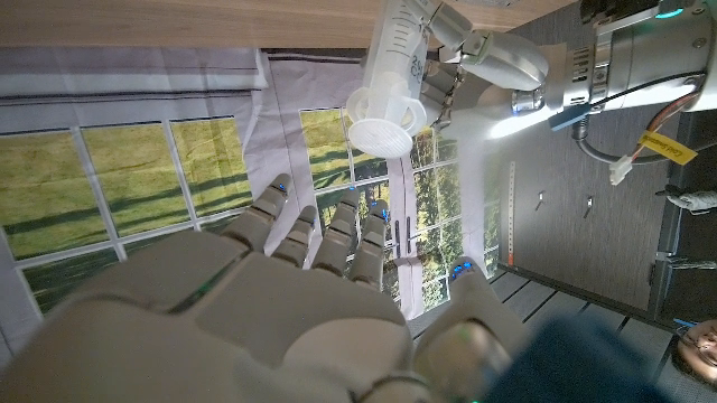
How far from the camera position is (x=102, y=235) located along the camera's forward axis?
466 mm

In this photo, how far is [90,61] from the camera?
0.435m

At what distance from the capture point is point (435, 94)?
251 millimetres

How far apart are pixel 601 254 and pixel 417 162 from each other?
169.4 centimetres

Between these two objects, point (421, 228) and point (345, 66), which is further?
point (421, 228)

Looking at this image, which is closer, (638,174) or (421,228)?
(421,228)

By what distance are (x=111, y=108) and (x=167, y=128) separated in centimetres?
8.3

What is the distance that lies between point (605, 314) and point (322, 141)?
2.156 m

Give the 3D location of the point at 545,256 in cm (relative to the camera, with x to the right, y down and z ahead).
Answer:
(146.7, 34.4, 201.7)

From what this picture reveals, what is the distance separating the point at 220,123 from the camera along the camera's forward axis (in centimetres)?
54.1

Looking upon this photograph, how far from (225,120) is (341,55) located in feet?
1.101

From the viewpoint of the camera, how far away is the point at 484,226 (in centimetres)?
105.5

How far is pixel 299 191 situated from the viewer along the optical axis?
0.641 metres

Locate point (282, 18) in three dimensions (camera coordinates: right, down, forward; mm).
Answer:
(-146, -325, 458)

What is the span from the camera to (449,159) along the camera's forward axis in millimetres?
895

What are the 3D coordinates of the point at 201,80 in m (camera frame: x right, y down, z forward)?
(-0.333, -0.249, 0.517)

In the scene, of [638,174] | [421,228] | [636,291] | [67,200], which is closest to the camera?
[67,200]

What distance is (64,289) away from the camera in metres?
0.454

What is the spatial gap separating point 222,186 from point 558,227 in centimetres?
220.5

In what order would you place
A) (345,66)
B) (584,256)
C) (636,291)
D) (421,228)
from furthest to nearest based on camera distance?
(584,256) → (636,291) → (421,228) → (345,66)

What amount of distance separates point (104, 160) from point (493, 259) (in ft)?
4.204

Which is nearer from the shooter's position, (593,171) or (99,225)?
(99,225)

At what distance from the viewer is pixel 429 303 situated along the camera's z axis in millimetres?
926
